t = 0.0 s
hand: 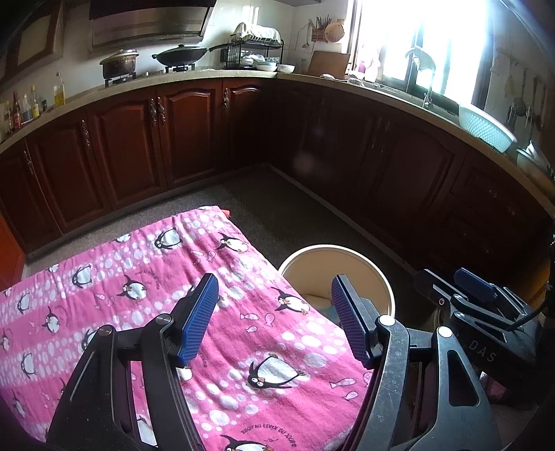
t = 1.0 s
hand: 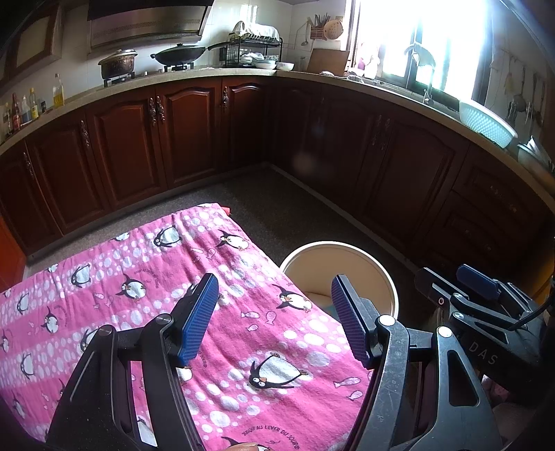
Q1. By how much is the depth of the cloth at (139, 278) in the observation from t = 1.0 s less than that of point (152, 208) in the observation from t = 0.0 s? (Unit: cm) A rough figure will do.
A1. 95cm

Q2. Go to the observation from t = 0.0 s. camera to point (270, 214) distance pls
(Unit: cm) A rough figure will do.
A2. About 129cm

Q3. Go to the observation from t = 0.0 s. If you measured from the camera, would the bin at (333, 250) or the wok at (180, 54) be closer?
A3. The bin

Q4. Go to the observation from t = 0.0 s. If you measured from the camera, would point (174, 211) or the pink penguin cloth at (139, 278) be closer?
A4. The pink penguin cloth at (139, 278)

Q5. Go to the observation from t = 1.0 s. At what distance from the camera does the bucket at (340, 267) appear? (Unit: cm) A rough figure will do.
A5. About 52cm

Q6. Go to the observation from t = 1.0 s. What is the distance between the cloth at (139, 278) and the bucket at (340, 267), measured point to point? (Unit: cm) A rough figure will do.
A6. About 45cm

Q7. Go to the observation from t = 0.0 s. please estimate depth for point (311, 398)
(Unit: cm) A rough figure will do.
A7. About 16cm

